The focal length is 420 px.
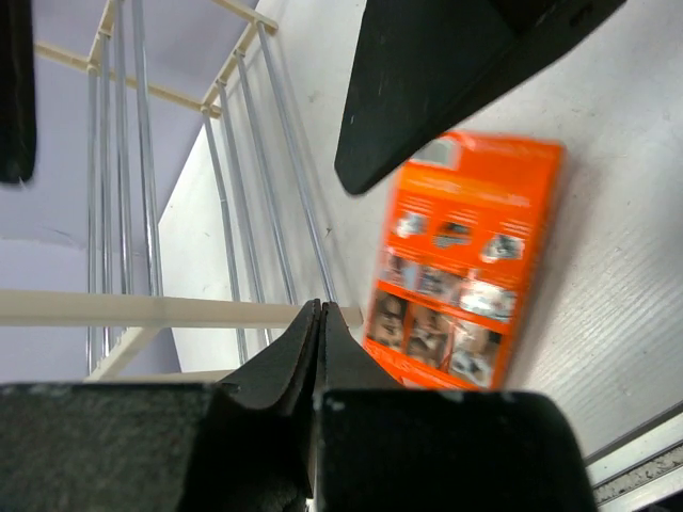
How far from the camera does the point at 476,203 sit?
28.4cm

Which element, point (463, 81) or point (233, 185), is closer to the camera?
point (463, 81)

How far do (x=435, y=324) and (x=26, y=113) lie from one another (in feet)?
0.868

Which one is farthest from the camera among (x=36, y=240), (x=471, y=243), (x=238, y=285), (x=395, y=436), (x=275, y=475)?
(x=36, y=240)

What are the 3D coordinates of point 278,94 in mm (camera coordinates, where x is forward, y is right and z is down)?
(551, -81, -219)

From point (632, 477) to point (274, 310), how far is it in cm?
25.1

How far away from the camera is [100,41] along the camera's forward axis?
1.897 ft

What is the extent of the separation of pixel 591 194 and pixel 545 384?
0.123m

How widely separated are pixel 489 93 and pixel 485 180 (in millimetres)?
191

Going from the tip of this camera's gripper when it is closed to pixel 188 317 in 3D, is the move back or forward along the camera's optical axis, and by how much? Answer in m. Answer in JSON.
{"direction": "forward", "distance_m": 0.134}

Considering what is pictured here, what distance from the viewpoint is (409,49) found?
4.15 inches

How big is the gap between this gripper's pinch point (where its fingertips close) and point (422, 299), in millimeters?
162

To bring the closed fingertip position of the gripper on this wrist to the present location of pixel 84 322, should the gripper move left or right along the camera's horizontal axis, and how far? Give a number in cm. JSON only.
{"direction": "left", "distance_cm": 14.4}

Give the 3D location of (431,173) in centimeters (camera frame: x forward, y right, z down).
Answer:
(30.2, 6.6, -6.3)

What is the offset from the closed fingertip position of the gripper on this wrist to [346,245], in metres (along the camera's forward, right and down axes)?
(0.275, 0.012, -0.032)

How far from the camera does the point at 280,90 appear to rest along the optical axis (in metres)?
0.552

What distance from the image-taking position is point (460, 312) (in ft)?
0.936

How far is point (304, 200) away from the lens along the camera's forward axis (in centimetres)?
46.8

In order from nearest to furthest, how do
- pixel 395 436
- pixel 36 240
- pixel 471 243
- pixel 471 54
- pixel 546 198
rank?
pixel 395 436 < pixel 471 54 < pixel 546 198 < pixel 471 243 < pixel 36 240

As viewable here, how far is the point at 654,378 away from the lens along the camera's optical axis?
22.5cm

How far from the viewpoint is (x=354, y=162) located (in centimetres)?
12.7

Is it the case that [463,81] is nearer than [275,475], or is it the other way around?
[275,475]

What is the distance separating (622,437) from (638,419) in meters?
0.014

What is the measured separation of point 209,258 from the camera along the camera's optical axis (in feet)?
2.156

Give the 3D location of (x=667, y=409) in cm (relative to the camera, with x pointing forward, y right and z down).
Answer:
(22.0, 17.4, 7.9)

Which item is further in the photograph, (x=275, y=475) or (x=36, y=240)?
(x=36, y=240)

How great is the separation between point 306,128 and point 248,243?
17.2 cm
